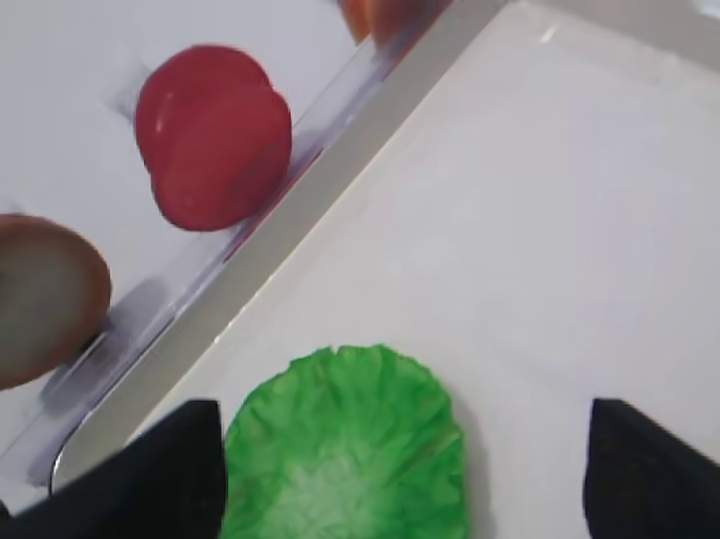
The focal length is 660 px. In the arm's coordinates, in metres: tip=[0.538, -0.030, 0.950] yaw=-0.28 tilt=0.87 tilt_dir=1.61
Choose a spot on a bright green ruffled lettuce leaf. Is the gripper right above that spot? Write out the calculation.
Bright green ruffled lettuce leaf: pixel (345, 522)
Spot straight below the gripper: (548, 532)
Offset right in the picture ≈ -0.078 m
Offset up in the picture ≈ 0.005 m
Picture right, in the arm's axes = (cos(yaw), sin(yaw)) = (cos(-0.28), sin(-0.28)) = (0.961, -0.276)
Picture up, in the arm's axes = (-sin(yaw), cos(yaw)) = (0.276, 0.961)
Move = offset right · picture right + offset up · picture up = -0.078 · (0.961, -0.276) + 0.005 · (0.276, 0.961) = (-0.074, 0.026) m
Target = tip + move = (0.538, -0.030) + (-0.074, 0.026) = (0.464, -0.004) m
Distance to move = √((-0.074)² + 0.026²) = 0.078 m
Lined up (within 0.02 m)? 0.078 ≥ 0.02, so no
